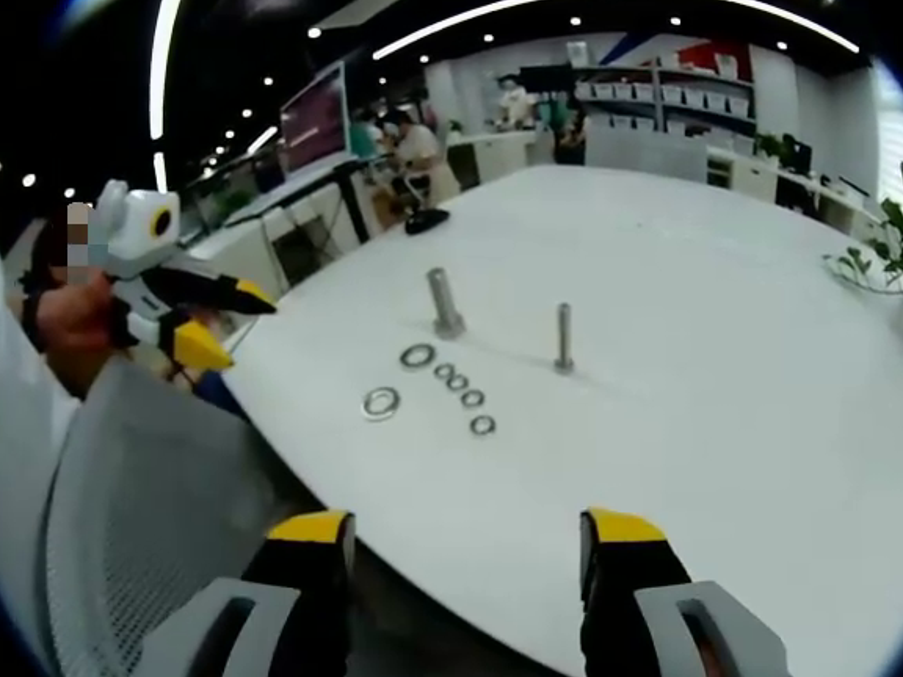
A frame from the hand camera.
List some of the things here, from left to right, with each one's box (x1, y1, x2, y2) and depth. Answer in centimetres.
1. large monitor: [281, 63, 348, 176], 62.4 cm
2. metal washer: [362, 387, 400, 422], 27.8 cm
3. metal washer: [400, 343, 436, 370], 31.9 cm
4. black computer mouse: [404, 208, 450, 235], 59.9 cm
5. silver metal bolt: [426, 268, 466, 340], 32.4 cm
6. metal washer: [461, 389, 484, 409], 26.5 cm
7. metal washer: [470, 415, 497, 436], 24.2 cm
8. silver metal bolt: [555, 302, 574, 375], 26.0 cm
9. gray mesh chair: [585, 125, 707, 183], 76.3 cm

